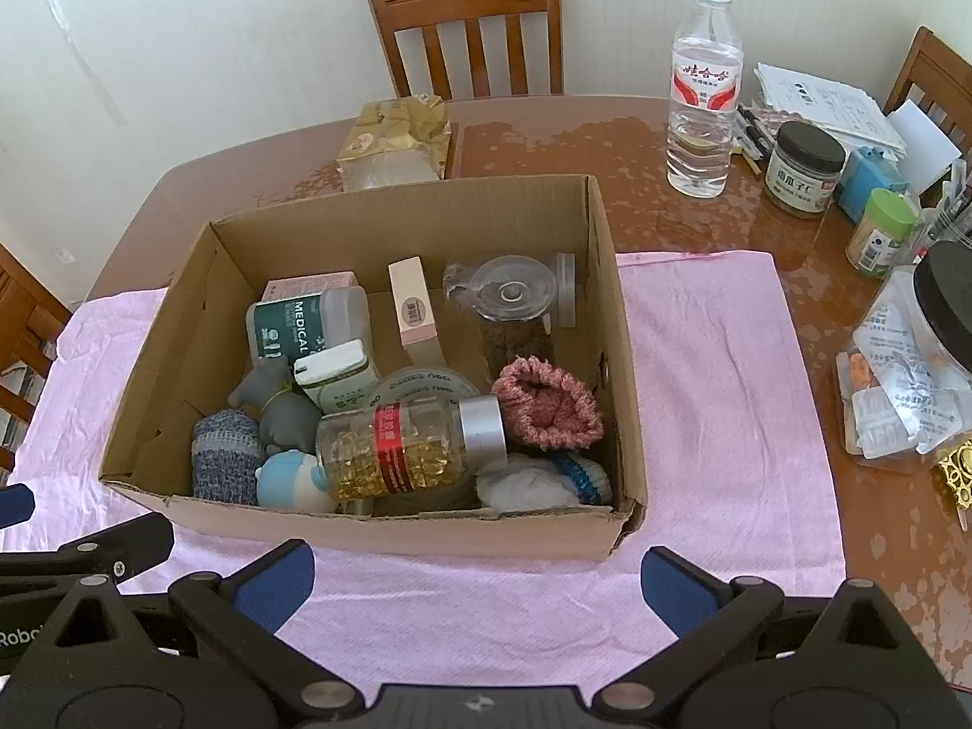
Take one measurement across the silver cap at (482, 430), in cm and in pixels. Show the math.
Actual size ~ 3.4 cm
Edge pixels: (477, 396), (489, 468)
Size in pixels = sqrt((489 - 477)**2 + (468 - 396)**2) = 73 px
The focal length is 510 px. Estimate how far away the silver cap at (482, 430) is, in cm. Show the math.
Distance = focal length * actual size / size in pixels = 510 * 3.4 / 73 = 23.8 cm
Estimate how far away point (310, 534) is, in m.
0.253
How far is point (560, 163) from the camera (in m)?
0.455
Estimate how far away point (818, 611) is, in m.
0.076
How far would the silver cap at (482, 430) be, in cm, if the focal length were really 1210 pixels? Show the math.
Distance = focal length * actual size / size in pixels = 1210 * 3.4 / 73 = 56.4 cm
